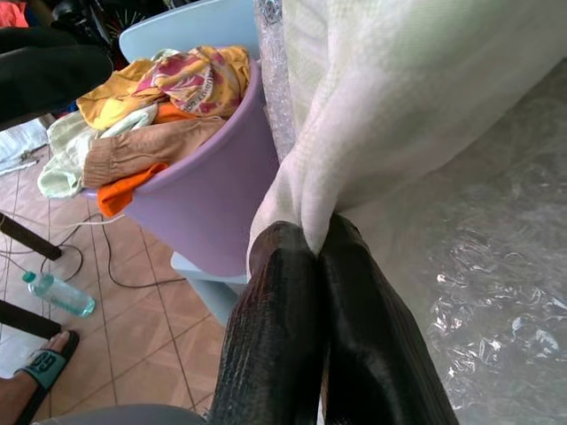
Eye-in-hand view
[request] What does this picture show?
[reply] A dark gripper is pinching a pale cloth beside a purple tub full of clothes, above a tiled floor.
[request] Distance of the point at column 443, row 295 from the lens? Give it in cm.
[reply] 12 cm.
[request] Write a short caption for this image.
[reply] A gripper holds a pale cloth next to a purple tub of laundry.
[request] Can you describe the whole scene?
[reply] Two black gripper fingers hold a pale cloth over a surface covered in clear, wrinkled plastic. To the left, a purple tub piled with yellow, orange, brown and pale clothes rests on a light blue chair. Below, a clear bottle with a teal cap lies on the brown tiled floor, near cables and a foot in a sandal.
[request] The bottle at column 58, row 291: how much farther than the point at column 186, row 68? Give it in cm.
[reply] 59 cm.
